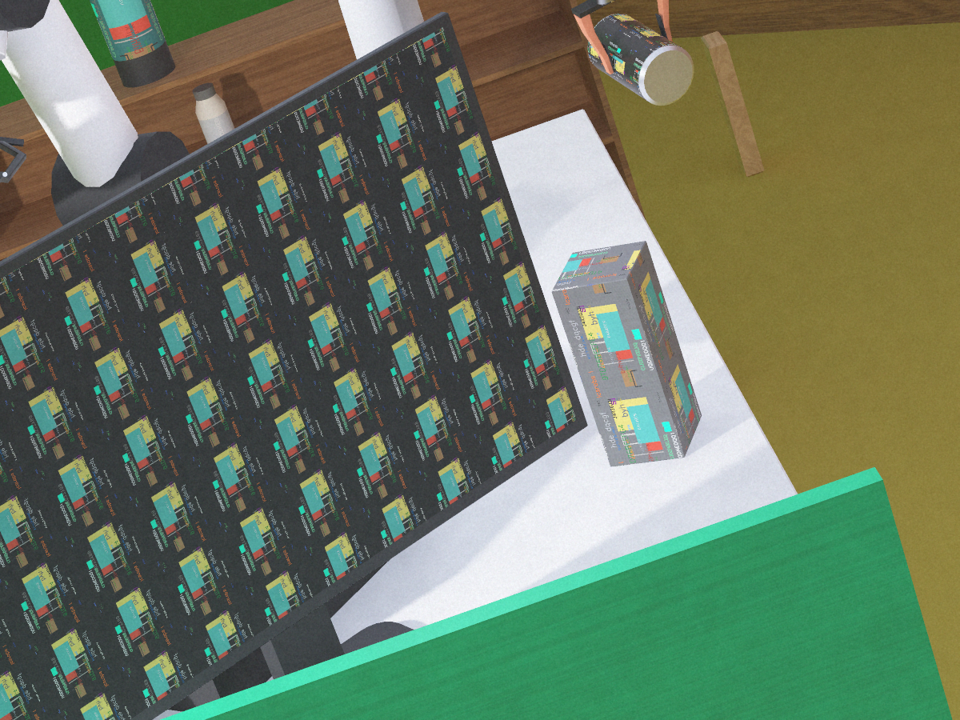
**Question:** Give me the range from the camera to the can located at (x=643, y=59).
1: 4.21 metres 2: 2.91 metres
**Answer:** 2

**Question:** Give me the range from the camera to pixel (x=745, y=386).
1: 2.86 metres 2: 1.39 metres 3: 4.09 metres 4: 2.00 metres
**Answer:** 3

**Question:** Give me the range from the camera to the box located at (x=627, y=354).
1: 1.46 metres 2: 2.43 metres
**Answer:** 2

**Question:** Give me the range from the camera to pixel (x=341, y=160).
1: 1.02 metres 2: 2.16 metres
**Answer:** 2

**Question:** Give me the range from the camera to pixel (x=302, y=178).
1: 2.14 metres 2: 4.35 metres
**Answer:** 1

**Question:** Give me the range from the camera to pixel (x=6, y=363).
1: 3.28 metres 2: 5.33 metres 3: 2.02 metres
**Answer:** 3

**Question:** I need to know if pixel (x=103, y=674) is closer than 4.3 metres to the camera.
1: Yes 2: No
**Answer:** 1

**Question:** Are the camera and pixel (x=599, y=382) separated by more than 5.1 metres?
1: No 2: Yes
**Answer:** 1

